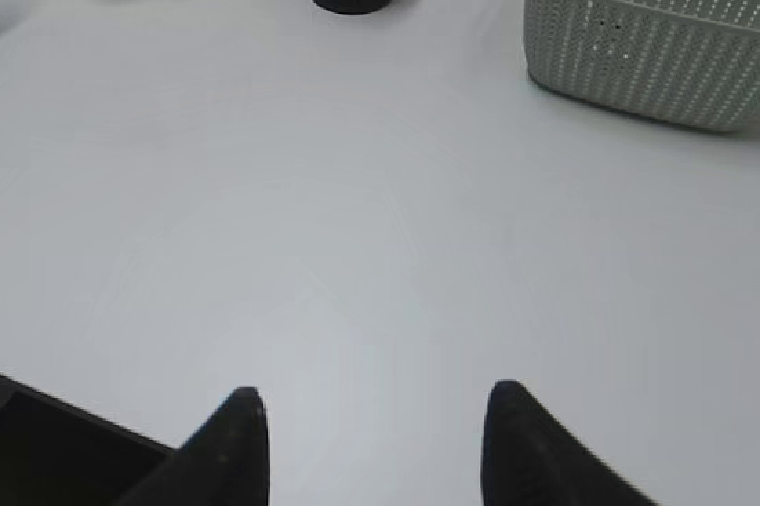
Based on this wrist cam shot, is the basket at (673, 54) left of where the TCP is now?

No

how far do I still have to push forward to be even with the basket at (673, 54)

0.353 metres

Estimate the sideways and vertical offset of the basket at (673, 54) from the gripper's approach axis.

0.193 metres to the right and 0.034 metres up

